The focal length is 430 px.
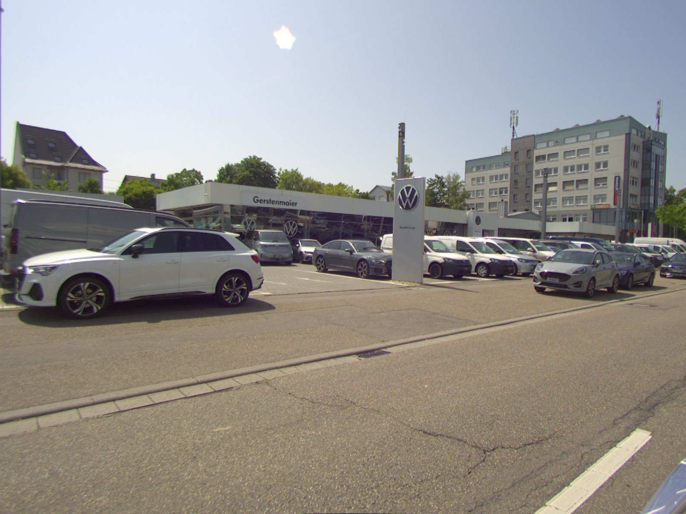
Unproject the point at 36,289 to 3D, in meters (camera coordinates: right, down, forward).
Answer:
(-5.01, 0.52, 7.09)

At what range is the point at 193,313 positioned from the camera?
8099mm

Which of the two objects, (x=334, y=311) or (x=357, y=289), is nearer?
(x=334, y=311)

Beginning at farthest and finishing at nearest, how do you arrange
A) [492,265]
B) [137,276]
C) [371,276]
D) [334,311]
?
[492,265] > [371,276] > [334,311] > [137,276]

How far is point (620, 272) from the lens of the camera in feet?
50.3

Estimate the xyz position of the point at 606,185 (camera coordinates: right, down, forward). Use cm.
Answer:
(4817, -1256, 7668)

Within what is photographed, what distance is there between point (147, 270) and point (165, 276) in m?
0.34

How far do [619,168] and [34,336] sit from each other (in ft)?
291

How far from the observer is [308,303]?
9.82 meters

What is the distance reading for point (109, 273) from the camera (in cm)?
752

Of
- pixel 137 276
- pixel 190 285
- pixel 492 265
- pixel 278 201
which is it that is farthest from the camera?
pixel 278 201

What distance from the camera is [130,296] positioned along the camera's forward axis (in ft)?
25.6

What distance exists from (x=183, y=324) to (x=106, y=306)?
144cm

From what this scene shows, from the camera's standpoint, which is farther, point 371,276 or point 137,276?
point 371,276

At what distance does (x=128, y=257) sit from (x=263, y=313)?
2.65 m

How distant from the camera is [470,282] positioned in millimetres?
16356

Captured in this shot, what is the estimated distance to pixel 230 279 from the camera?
8.96 metres

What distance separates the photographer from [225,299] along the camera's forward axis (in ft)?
29.2

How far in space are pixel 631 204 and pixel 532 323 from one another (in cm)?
8106

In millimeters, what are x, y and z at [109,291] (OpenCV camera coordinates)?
(-4206, 598, 7785)

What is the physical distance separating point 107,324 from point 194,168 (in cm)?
7577

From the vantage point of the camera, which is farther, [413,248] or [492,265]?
[492,265]

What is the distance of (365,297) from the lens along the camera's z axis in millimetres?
11236
